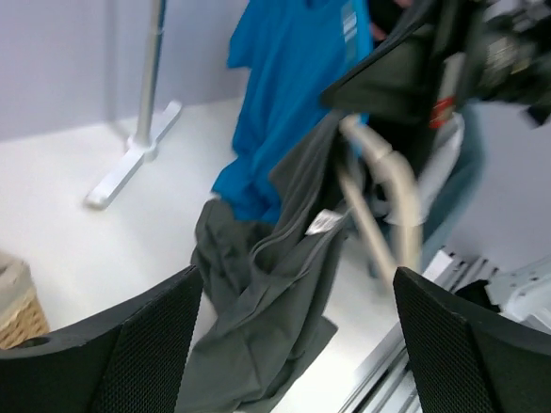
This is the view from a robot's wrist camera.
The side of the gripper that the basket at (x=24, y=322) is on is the left.
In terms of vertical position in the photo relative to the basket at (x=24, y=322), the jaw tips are further up.
